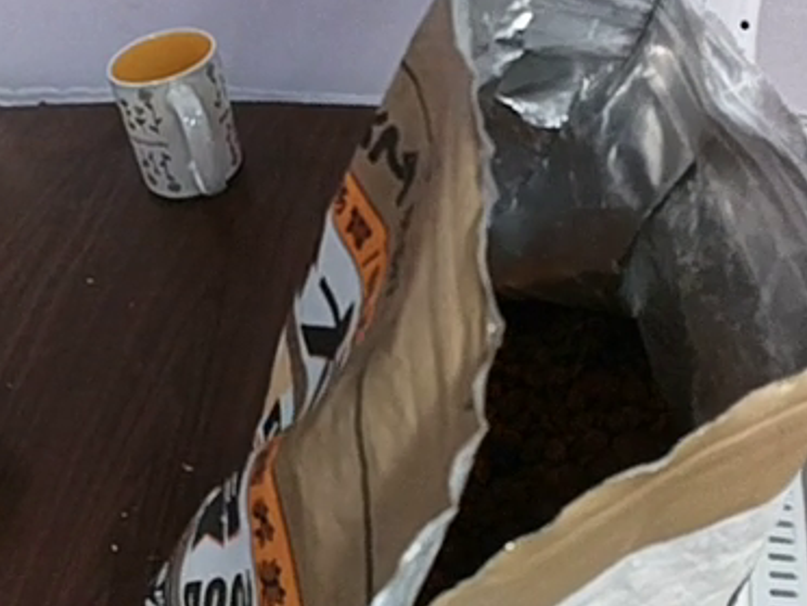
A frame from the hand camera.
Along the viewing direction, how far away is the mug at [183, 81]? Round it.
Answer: Its depth is about 50 centimetres.
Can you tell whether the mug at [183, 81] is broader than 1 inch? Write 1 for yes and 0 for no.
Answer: 1
